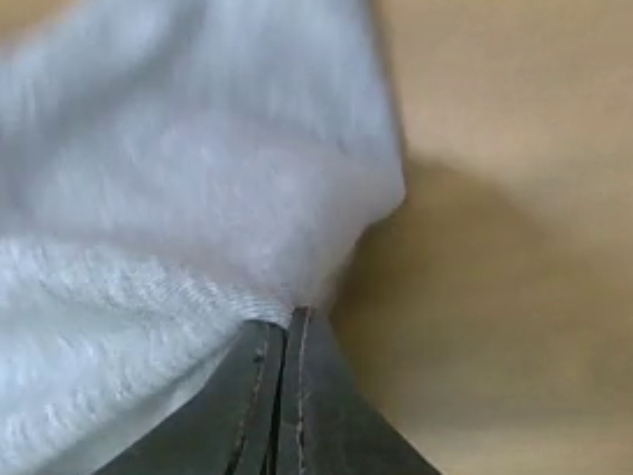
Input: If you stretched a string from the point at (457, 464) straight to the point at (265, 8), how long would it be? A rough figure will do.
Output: Approx. 15cm
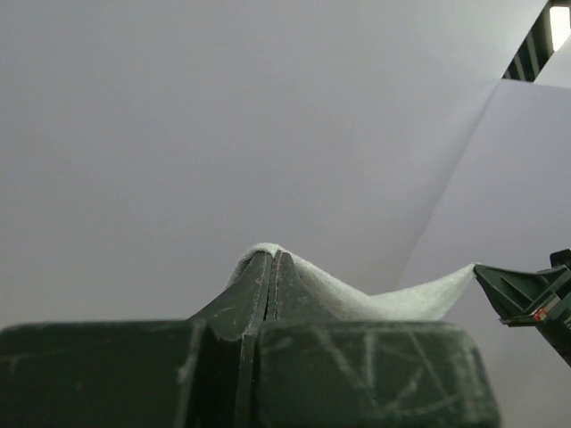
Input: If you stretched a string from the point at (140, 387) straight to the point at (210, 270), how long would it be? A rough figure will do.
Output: Approx. 41cm
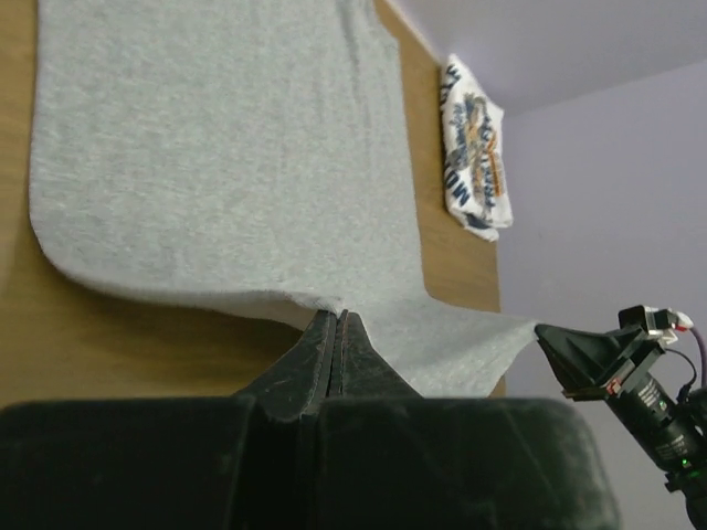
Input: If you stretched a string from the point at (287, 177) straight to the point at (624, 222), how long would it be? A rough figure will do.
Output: Approx. 68cm
